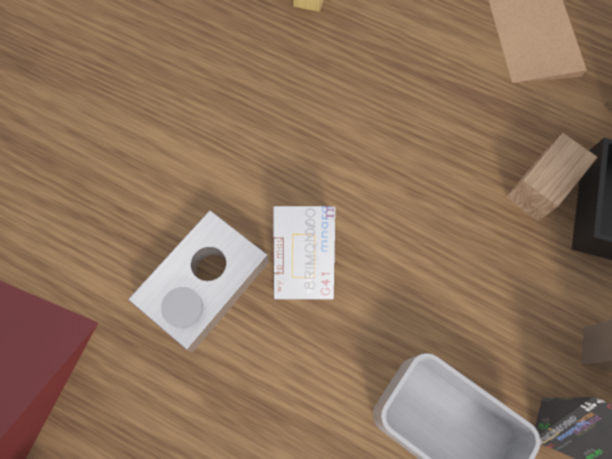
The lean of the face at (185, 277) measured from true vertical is 90 degrees.
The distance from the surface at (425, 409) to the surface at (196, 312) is 160 mm.
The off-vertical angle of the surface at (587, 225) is 0 degrees.
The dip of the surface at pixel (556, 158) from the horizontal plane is 0 degrees.
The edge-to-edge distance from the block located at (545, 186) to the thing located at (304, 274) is 133 mm.
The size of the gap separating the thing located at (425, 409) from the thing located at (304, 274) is 63 mm.
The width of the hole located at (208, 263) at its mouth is 24 mm.
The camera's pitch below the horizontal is 71 degrees.
